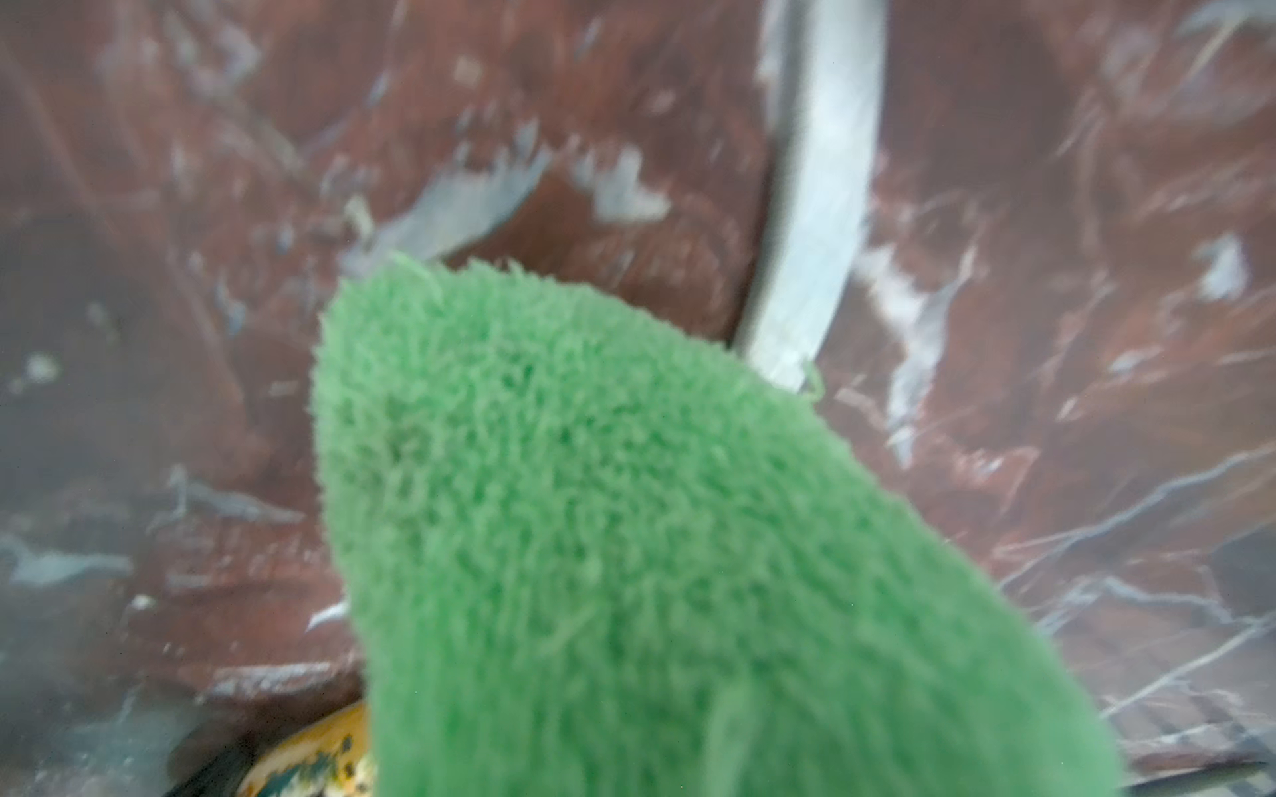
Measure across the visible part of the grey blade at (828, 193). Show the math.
Real size ≈ 1.5 cm
Edges: (773, 183), (866, 200)
Size in the image = sqrt((866 - 773)^2 + (200 - 183)^2) = 95 px
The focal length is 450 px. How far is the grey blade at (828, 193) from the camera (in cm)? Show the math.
Distance = focal length * real size / size in the image = 450 * 1.5 / 95 = 7.1 cm
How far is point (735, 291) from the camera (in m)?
0.075
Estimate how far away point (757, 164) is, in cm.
6.5
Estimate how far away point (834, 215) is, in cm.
7.0
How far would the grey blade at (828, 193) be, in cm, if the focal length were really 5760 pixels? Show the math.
Distance = focal length * real size / size in the image = 5760 * 1.5 / 95 = 90.9 cm
